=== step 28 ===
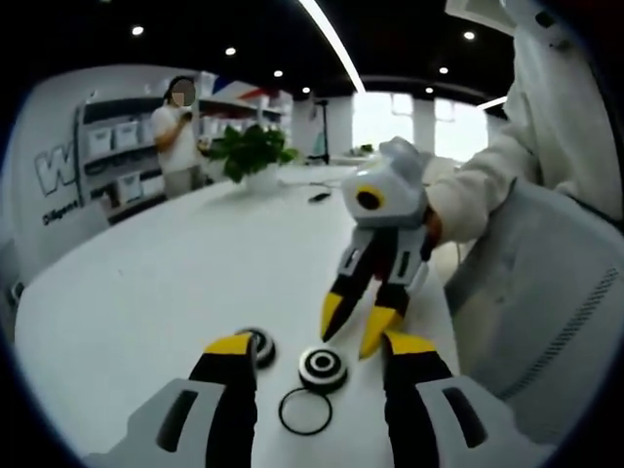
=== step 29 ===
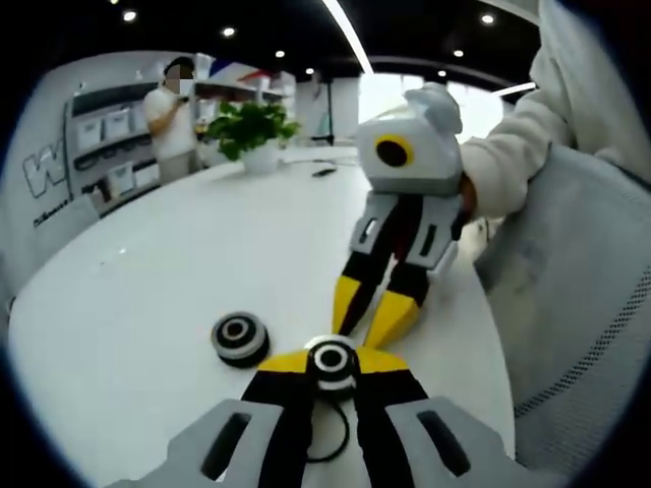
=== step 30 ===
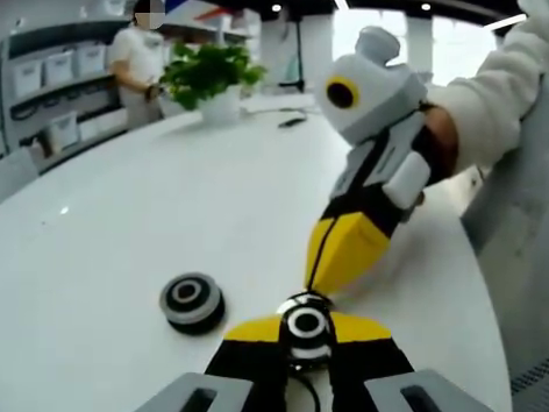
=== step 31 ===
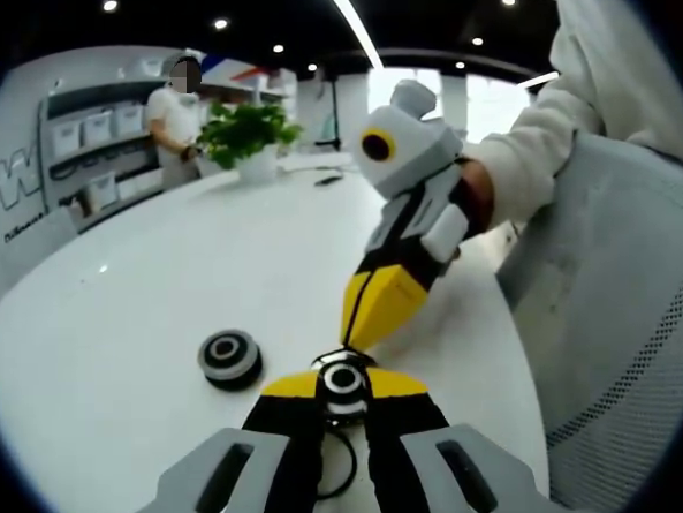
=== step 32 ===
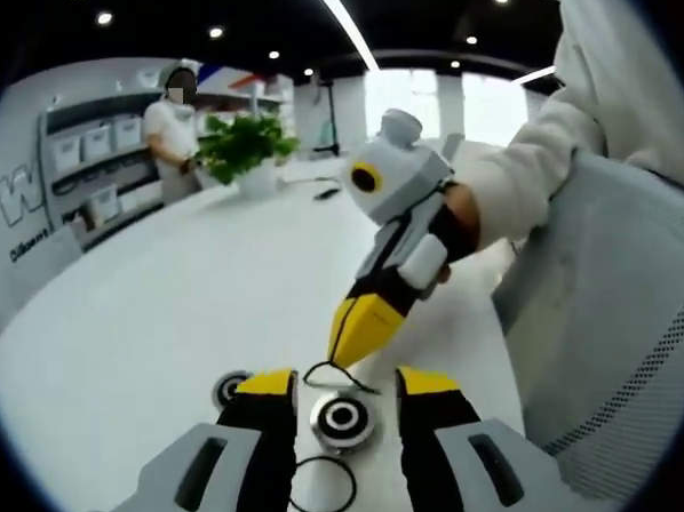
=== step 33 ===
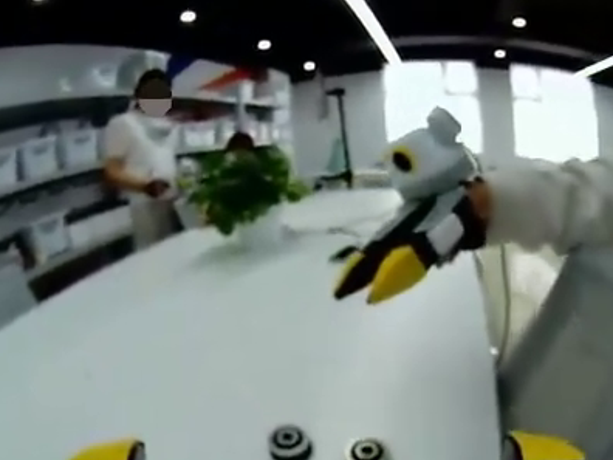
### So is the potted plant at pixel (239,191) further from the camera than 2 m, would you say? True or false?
false

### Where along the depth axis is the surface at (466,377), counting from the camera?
0.34 m

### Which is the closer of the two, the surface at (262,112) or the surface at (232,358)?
the surface at (232,358)

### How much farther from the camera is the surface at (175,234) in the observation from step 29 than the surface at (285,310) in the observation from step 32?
0.07 m

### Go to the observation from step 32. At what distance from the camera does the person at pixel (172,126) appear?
1.03 m

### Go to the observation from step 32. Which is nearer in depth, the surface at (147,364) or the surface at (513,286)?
the surface at (147,364)

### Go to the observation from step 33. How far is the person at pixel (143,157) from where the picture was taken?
1.63 m

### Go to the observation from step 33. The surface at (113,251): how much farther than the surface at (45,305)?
1.82 m

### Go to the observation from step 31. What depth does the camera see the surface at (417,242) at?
0.13 m

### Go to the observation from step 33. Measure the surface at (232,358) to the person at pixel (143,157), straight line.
1.55 m

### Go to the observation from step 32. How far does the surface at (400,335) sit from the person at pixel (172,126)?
1.57 m

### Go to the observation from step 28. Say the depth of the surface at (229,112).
2.69 m

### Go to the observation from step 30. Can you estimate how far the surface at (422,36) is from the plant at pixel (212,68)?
5.16 m

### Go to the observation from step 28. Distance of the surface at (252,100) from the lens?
2.89 m

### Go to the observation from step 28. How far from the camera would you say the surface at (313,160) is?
2.04 m

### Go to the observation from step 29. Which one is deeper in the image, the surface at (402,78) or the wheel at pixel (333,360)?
the surface at (402,78)

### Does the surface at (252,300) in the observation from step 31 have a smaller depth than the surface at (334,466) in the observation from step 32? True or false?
false

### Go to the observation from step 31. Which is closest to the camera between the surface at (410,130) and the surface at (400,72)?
the surface at (410,130)

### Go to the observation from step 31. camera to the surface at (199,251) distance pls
0.31 m

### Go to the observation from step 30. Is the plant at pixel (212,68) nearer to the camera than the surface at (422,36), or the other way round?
the plant at pixel (212,68)

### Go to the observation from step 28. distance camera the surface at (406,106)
4.03 m

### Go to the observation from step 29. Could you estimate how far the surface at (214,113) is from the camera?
2.06 m

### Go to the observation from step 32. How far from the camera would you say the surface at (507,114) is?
3.65 m

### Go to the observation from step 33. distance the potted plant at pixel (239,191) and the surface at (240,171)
0.06 m

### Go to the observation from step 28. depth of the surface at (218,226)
0.51 m

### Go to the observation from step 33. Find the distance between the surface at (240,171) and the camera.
0.91 m

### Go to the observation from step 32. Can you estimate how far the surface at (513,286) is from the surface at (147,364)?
0.40 m

